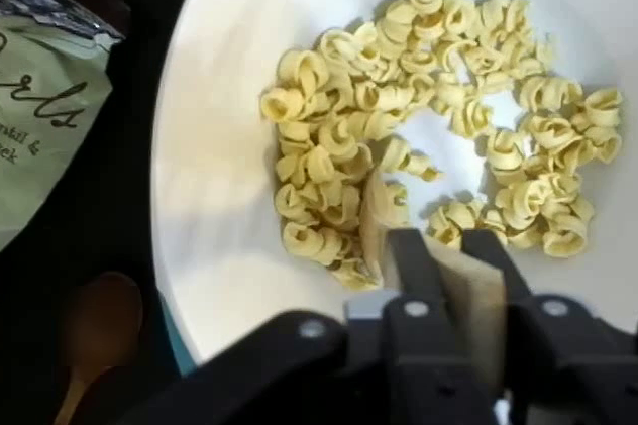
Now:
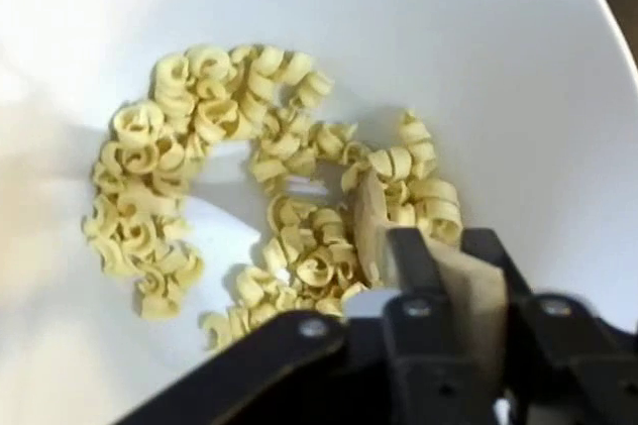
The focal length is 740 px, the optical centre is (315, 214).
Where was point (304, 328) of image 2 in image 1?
on the gripper
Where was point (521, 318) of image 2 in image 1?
on the gripper
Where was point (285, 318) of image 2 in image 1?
on the gripper
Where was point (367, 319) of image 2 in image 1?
on the gripper
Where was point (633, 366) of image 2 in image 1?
on the gripper
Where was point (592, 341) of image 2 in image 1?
on the gripper
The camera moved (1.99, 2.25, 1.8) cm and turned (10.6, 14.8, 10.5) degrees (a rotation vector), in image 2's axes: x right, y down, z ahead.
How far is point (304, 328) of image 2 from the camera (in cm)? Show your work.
In image 1: it moves with the camera, so can't triangulate
Estimated depth ≈ 11.9 cm
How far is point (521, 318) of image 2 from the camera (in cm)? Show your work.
In image 1: it moves with the camera, so can't triangulate
Estimated depth ≈ 12.8 cm
